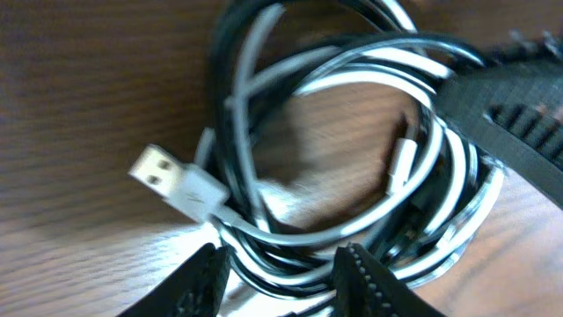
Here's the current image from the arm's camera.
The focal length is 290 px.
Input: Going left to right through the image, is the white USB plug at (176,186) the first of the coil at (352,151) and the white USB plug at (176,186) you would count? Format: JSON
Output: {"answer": "yes"}
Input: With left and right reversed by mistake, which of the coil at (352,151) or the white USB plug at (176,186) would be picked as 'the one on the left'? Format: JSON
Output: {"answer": "the coil"}
